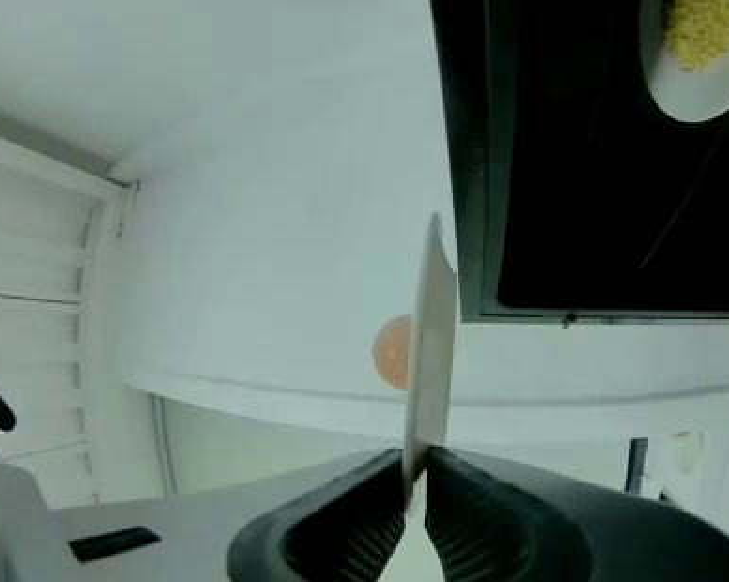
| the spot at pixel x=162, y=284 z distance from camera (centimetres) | 113.0 |
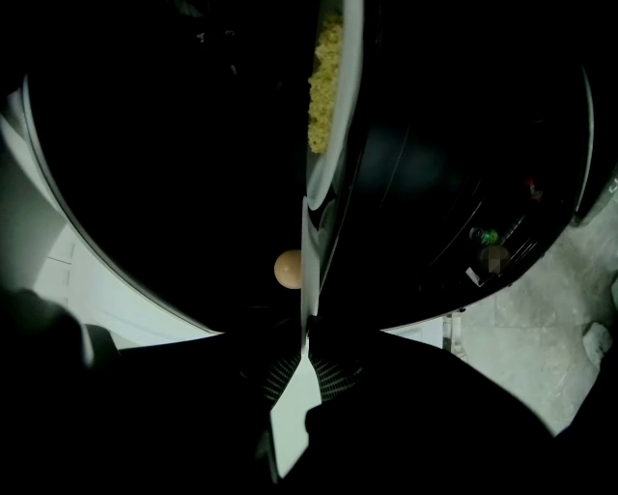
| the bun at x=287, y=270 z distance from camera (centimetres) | 14.0 |
